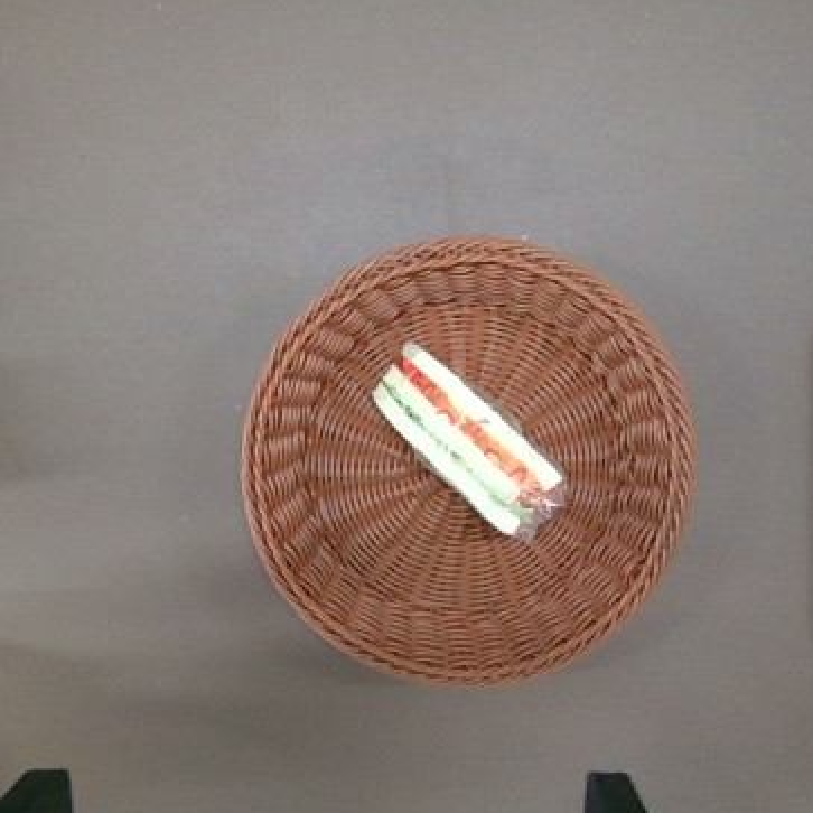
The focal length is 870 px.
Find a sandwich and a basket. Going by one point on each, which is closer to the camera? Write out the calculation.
Sandwich: at (466, 440), depth ≈ 51.9 cm
Basket: at (328, 547), depth ≈ 61.1 cm
Depths: 51.9 < 61.1
Answer: sandwich
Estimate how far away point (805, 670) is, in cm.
63.8
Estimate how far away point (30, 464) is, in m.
0.619
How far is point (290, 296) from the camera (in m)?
0.596
